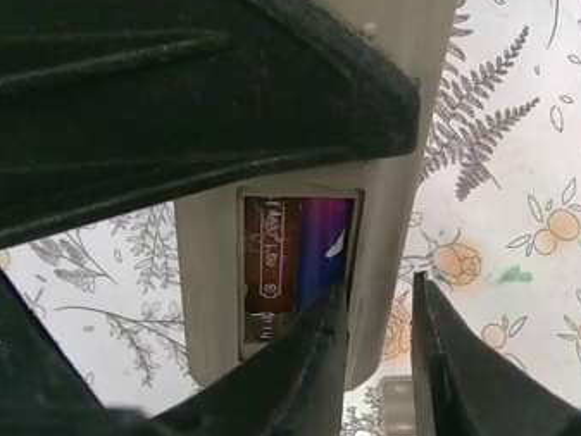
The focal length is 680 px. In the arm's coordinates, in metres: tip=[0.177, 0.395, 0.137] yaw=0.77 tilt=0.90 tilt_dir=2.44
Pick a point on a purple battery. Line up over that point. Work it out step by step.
Purple battery: pixel (324, 218)
Going straight down, the gripper lands at: (379, 295)
Offset right in the image: about -0.009 m
Offset up in the image: about 0.017 m
Image right, in the arm's axes = (cos(yaw), sin(yaw)) = (cos(0.77), sin(0.77)) = (0.718, 0.696)
Image up, in the arm's axes = (-sin(yaw), cos(yaw)) = (-0.696, 0.718)
Move = offset right * image right + offset up * image up = -0.009 * (0.718, 0.696) + 0.017 * (-0.696, 0.718) = (-0.018, 0.006) m
New position = tip + move = (0.177, 0.395) + (-0.018, 0.006) = (0.159, 0.401) m
Length of the move = sqrt((-0.018)^2 + 0.006^2) = 0.019 m
Lined up before moving (within 0.02 m)? 0.019 < 0.02, so yes
